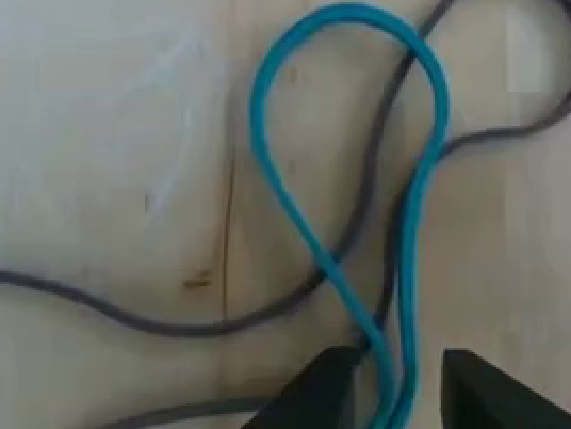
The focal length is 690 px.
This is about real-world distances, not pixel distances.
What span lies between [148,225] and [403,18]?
5.2 centimetres

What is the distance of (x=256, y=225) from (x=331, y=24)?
34 millimetres

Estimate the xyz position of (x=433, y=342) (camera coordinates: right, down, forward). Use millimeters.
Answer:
(24, 21, 110)

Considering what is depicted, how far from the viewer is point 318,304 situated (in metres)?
0.11

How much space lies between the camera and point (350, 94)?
111 mm

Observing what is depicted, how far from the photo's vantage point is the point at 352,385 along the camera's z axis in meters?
0.09

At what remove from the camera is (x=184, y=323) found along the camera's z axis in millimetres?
109

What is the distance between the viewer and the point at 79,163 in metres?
0.11

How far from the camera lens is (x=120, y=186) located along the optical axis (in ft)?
0.36

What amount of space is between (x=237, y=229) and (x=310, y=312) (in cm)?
1.7

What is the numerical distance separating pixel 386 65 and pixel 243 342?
0.162ft

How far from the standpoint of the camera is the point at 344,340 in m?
0.11

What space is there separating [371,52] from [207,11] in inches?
1.03

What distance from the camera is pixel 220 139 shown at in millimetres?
110

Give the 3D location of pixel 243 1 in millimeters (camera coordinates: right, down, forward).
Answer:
(-6, -33, 111)

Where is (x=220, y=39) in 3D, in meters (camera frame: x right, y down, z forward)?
(-0.010, -0.027, 0.110)

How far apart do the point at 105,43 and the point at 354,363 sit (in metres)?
0.06

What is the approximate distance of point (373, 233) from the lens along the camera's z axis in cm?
11.1
